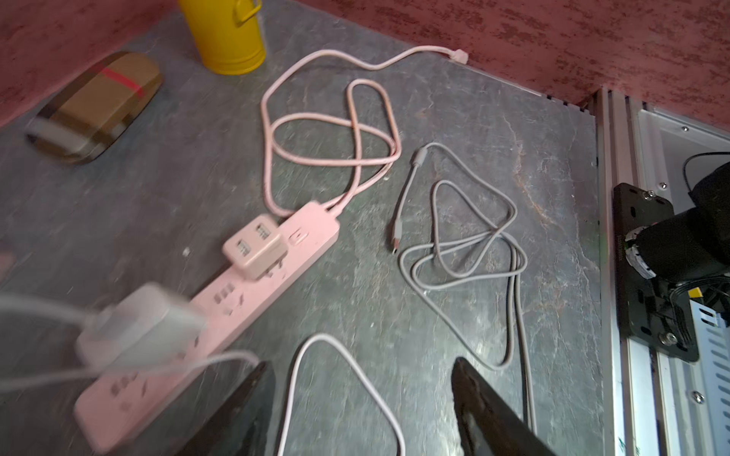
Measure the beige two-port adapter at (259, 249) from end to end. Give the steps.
Real size ≈ 4.0 cm
Edge pixels: (242, 228), (273, 266)
Size in the image = sqrt((273 - 242)^2 + (266 - 228)^2) = 49 px
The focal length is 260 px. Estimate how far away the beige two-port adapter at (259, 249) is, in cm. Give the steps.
Depth = focal length * real size / size in the image = 260 * 4.0 / 49 = 21.2 cm
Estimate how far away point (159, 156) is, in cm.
30.6
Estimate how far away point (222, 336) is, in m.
0.21
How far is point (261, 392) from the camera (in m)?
0.08
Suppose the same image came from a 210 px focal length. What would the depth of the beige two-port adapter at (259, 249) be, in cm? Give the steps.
Depth = focal length * real size / size in the image = 210 * 4.0 / 49 = 17.1 cm
